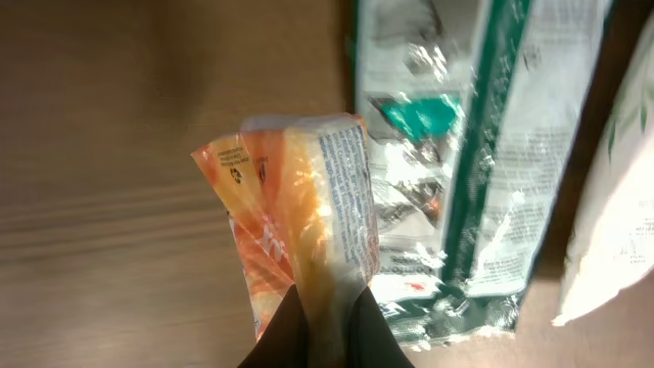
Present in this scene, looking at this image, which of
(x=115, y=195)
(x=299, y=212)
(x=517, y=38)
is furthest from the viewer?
(x=115, y=195)

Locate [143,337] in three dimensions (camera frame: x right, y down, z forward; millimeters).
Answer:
(-133, 115, 243)

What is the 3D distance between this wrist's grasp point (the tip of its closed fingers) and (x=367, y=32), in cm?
13.1

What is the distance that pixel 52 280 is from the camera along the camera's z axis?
0.222 m

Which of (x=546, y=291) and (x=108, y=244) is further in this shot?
(x=546, y=291)

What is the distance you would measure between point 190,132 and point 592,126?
9.58 inches

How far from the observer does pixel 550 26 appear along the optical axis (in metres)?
0.166

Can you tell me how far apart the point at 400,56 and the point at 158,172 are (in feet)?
0.502

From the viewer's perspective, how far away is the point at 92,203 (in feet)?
0.670

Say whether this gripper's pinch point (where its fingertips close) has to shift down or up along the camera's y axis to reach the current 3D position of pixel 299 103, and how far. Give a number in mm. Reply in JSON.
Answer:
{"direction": "up", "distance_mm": 80}

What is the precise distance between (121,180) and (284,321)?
0.176m

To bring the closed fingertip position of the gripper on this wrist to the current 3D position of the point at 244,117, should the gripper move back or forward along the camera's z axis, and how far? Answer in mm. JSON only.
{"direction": "forward", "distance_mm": 96}

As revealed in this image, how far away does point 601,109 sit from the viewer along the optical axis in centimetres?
19.9

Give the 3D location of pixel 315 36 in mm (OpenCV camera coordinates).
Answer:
(-5, -79, 179)

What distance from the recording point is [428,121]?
7.08 inches

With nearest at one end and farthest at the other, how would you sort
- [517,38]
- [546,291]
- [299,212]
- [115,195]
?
[299,212] → [517,38] → [115,195] → [546,291]

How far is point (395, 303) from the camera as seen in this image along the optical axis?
0.749ft

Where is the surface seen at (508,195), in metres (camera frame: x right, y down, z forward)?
(0.111, 0.008, 0.199)

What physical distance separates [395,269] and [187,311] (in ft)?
0.494

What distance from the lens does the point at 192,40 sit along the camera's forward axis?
0.176 m

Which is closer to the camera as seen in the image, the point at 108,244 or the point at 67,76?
the point at 67,76

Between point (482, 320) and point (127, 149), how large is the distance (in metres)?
0.267

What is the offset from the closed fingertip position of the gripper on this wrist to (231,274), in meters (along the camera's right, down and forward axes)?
(-0.064, 0.028, 0.133)

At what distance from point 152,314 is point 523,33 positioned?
0.950 feet

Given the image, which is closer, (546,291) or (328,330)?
(328,330)

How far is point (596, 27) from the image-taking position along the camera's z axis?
0.170m

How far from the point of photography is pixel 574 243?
21.4cm
